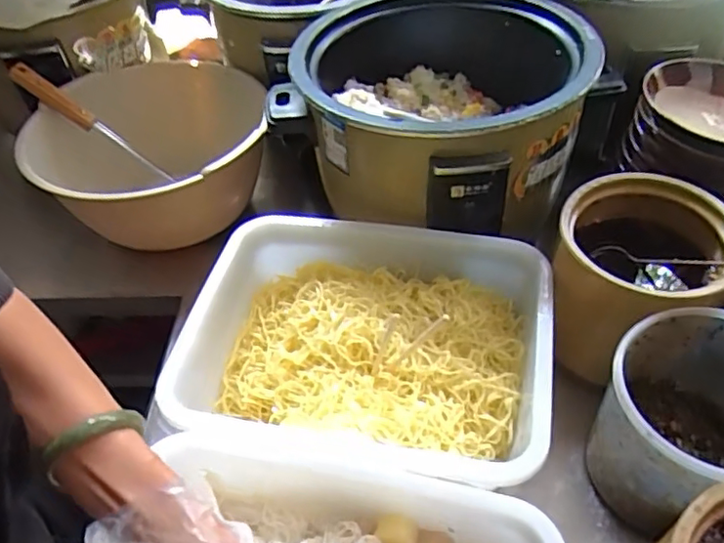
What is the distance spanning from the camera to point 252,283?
695mm

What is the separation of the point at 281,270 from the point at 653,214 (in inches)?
15.93

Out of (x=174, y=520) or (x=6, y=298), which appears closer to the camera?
(x=174, y=520)

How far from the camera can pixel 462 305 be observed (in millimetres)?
609

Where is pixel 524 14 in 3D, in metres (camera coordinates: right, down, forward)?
(0.192, -0.302, 0.705)

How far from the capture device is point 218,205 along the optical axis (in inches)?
31.07

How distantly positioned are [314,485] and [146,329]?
0.491 metres

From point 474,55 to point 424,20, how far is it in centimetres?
8.0

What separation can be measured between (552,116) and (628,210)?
13.5cm

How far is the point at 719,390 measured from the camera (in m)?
0.547

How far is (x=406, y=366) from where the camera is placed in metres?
0.558

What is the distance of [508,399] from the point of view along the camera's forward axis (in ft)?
1.775

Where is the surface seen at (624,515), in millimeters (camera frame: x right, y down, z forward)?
(233, 216, 508)

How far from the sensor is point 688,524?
35.7 cm

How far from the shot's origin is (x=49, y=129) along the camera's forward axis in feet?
2.696

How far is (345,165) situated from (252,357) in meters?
0.229

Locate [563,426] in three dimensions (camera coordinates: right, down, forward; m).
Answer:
(0.207, 0.159, 0.594)

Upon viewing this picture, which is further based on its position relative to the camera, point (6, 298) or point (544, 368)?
point (544, 368)

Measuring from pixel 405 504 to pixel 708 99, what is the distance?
559mm

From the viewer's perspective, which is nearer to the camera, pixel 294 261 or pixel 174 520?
pixel 174 520

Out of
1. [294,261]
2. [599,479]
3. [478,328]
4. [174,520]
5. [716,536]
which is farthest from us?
[294,261]

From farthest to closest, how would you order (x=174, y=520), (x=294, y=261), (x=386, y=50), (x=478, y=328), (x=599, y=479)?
(x=386, y=50), (x=294, y=261), (x=478, y=328), (x=599, y=479), (x=174, y=520)

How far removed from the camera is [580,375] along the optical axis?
1.987ft
